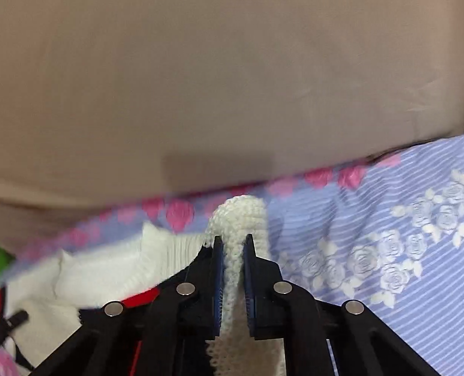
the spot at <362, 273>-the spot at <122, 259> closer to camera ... the spot at <362, 273>
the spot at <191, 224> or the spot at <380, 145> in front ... the spot at <380, 145>
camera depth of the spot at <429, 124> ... 0.181 m
